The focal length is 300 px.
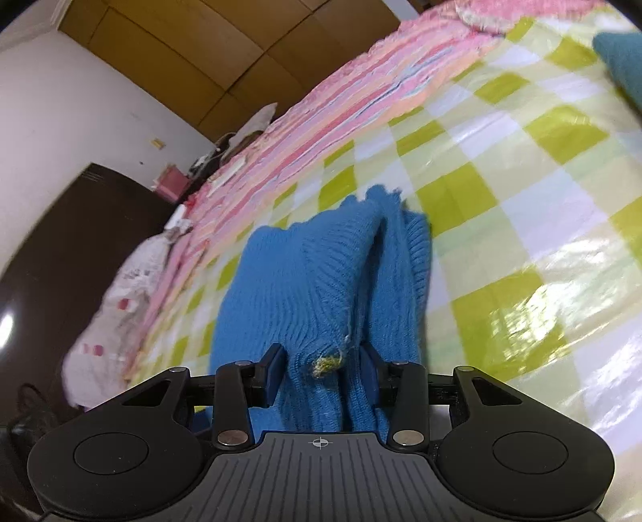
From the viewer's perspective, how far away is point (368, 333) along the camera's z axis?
0.151 metres

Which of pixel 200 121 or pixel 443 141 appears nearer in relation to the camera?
pixel 443 141

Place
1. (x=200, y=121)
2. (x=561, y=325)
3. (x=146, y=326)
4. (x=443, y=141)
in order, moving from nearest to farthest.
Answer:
(x=561, y=325)
(x=443, y=141)
(x=146, y=326)
(x=200, y=121)

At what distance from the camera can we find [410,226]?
0.657 feet

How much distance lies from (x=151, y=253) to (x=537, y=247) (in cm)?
96.0

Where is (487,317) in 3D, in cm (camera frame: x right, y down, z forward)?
(8.9, 2.2, 14.2)

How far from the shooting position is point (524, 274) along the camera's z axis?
136 mm

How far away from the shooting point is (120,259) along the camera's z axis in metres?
1.075

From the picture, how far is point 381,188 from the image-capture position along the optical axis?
0.243 metres

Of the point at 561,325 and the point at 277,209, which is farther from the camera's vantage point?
the point at 277,209

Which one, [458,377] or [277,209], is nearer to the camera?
[458,377]

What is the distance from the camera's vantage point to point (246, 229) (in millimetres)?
509

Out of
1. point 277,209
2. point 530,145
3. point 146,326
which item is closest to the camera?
point 530,145

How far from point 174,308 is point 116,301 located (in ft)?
0.893

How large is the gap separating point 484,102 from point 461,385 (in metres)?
0.278

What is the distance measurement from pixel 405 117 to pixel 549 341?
0.322 metres

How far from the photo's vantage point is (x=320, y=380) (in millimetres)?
135

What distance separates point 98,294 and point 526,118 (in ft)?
4.333

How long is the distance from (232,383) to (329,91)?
2.716 ft

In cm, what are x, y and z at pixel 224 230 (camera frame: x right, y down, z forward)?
(-22.4, -10.6, 65.2)

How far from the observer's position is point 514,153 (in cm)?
17.5

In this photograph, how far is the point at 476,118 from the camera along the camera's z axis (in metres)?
0.223

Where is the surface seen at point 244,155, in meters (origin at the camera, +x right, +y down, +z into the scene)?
(-0.302, -0.468, 1.064)
